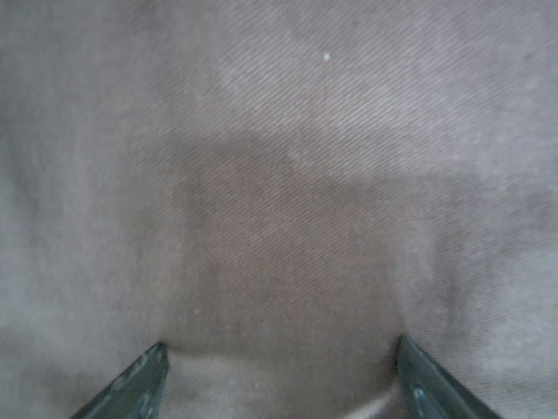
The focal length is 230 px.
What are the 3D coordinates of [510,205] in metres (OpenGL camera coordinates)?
(0.082, 0.001, -0.081)

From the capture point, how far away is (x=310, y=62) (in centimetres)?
8.1

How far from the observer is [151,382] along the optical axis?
0.081 m

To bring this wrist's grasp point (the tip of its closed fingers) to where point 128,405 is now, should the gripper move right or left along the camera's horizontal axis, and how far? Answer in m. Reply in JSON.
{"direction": "left", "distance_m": 0.047}

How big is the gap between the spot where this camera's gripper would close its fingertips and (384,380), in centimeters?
4.7

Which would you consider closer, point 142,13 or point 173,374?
point 142,13

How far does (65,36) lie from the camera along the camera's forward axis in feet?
0.296

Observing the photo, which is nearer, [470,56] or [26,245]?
[470,56]

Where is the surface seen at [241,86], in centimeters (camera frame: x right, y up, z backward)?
(-1.3, 4.1, -8.4)

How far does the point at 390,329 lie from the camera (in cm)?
9.7

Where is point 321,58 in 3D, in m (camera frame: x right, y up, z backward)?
(0.015, 0.048, -0.080)

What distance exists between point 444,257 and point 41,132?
0.163m

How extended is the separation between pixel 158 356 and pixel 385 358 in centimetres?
9.2

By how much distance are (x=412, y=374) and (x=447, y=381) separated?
15mm

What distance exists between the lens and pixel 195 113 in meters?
0.088

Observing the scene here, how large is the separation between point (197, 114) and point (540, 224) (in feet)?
0.422

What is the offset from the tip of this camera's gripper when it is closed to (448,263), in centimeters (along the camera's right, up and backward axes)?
(6.3, 3.3, 0.6)

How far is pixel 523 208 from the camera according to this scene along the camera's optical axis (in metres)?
0.080

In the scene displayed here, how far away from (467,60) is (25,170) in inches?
6.59

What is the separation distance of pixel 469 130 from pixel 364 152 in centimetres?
3.6

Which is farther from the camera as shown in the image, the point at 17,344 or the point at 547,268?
the point at 17,344

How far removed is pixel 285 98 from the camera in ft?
0.272

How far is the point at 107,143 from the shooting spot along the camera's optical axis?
94 mm

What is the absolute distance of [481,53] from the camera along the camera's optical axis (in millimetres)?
76

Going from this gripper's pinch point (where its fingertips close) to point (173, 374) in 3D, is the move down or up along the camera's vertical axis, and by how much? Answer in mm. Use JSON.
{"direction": "down", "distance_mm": 19}
